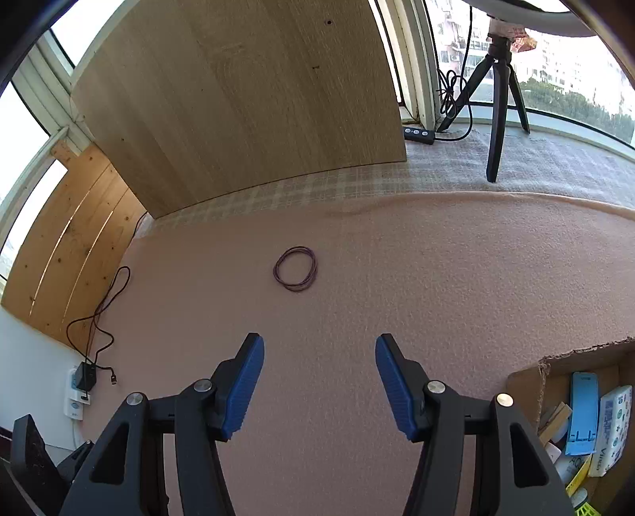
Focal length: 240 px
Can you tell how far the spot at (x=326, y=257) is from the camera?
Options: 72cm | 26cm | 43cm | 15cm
26cm
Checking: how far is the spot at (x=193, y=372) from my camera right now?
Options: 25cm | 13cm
25cm
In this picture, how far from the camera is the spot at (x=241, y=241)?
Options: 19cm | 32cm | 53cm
32cm
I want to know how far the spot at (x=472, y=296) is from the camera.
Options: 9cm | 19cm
19cm
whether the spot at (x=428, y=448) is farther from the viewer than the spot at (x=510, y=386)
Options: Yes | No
No
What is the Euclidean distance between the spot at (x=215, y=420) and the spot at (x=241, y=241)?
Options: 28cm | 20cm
28cm
